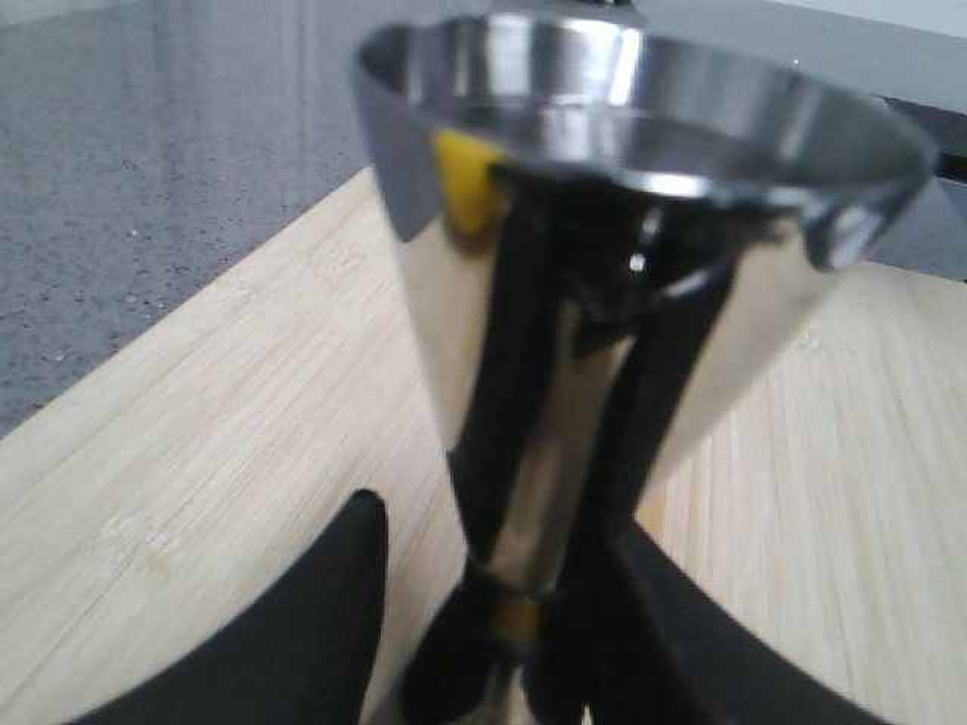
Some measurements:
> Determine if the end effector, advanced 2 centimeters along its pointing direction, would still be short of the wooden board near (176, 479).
Yes
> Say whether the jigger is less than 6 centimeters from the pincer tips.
No
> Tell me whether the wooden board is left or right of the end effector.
Left
